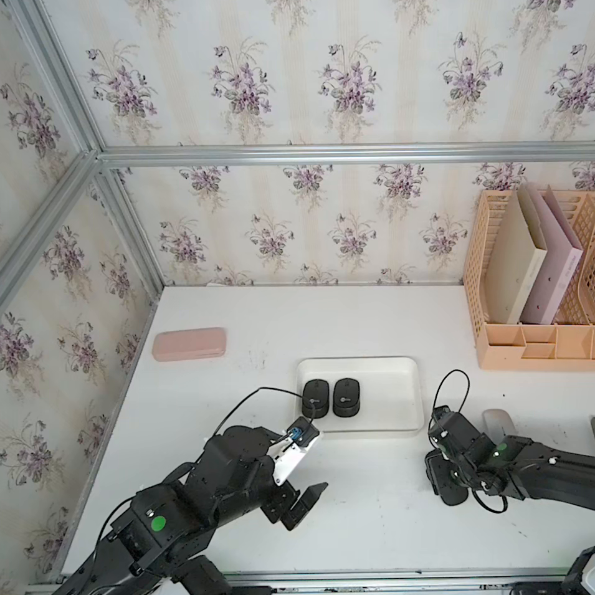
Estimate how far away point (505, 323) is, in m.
1.035
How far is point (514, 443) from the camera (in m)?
0.652
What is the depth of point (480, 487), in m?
0.639
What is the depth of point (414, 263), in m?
1.227
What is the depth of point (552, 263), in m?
0.955
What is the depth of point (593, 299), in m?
1.169
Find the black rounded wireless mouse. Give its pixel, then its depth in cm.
(346, 396), 97.0 cm
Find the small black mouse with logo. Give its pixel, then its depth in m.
(316, 397), 0.979 m
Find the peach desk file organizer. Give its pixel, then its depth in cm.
(589, 331), 102.4 cm
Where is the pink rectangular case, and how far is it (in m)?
(197, 343), 1.079 m
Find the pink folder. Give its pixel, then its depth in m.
(564, 250), 0.894 m
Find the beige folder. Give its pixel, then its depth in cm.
(516, 247), 102.5 cm
